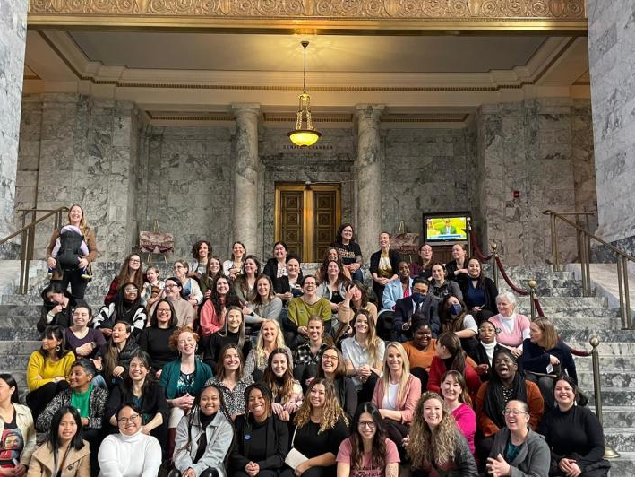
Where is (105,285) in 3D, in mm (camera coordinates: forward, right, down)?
(9204, -2883, 639)

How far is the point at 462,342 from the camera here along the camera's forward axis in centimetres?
623

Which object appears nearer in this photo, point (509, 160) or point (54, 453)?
point (54, 453)

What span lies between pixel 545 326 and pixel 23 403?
4.54m

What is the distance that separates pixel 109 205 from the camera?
51.0 ft

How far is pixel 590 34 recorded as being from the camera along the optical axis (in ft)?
36.4

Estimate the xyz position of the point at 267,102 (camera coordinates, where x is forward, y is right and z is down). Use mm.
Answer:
(16113, -1190, -3217)

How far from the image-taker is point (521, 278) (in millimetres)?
9491

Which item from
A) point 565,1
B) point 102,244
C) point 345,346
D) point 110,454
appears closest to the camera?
point 110,454

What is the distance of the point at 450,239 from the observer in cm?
1649

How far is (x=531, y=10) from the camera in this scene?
473 inches

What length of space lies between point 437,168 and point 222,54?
6372mm

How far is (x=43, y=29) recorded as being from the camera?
1200cm

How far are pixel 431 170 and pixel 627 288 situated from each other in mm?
10457

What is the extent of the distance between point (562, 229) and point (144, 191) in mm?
10109

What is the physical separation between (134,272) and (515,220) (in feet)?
34.9

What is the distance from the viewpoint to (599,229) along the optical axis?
10.3 metres

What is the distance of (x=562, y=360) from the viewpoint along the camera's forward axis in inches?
227

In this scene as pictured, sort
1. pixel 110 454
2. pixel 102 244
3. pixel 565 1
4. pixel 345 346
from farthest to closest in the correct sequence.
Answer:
pixel 102 244
pixel 565 1
pixel 345 346
pixel 110 454

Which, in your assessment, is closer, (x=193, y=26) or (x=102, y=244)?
(x=193, y=26)

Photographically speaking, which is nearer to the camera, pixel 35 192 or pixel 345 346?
pixel 345 346

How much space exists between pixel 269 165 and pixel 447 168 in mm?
4657

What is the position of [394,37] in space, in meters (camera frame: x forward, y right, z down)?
(13.67, 1.55, -4.04)
